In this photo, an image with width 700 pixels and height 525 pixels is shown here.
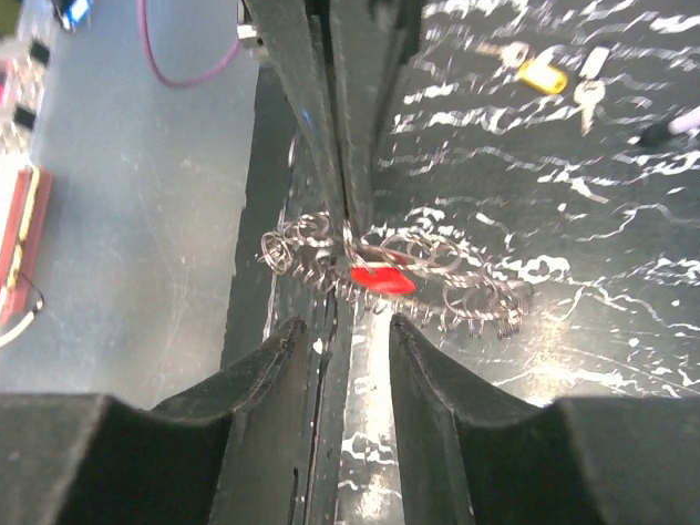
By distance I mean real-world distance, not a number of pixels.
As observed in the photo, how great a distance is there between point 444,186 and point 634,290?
0.654 ft

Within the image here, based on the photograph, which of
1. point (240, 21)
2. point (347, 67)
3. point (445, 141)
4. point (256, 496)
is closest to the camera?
point (256, 496)

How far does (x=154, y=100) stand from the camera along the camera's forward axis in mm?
595

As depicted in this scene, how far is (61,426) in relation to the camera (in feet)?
0.106

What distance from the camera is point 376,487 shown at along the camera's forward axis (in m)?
0.415

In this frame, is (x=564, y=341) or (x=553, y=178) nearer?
(x=564, y=341)

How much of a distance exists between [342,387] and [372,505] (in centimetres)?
11.5

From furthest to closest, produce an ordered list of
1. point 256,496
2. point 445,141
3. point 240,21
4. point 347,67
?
point 240,21 → point 445,141 → point 347,67 → point 256,496

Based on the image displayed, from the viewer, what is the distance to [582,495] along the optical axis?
0.109ft

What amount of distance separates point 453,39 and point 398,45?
39.8cm

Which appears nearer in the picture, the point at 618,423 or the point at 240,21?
the point at 618,423

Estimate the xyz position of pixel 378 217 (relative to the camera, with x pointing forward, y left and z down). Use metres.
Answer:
(0.467, -0.030, -0.048)

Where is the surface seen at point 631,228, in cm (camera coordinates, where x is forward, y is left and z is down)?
(39.4, -25.8, -3.1)

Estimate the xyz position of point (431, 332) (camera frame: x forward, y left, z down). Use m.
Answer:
(0.428, -0.080, 0.069)

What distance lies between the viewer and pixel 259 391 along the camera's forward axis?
8.2 cm

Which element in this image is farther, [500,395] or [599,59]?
[599,59]

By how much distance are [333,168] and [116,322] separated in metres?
0.496

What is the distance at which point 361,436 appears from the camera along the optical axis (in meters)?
0.429

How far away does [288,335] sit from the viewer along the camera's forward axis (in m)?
0.120

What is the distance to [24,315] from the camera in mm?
587

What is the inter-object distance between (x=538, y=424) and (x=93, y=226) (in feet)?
2.160

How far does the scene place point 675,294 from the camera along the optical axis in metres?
0.374

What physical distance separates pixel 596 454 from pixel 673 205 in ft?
1.489
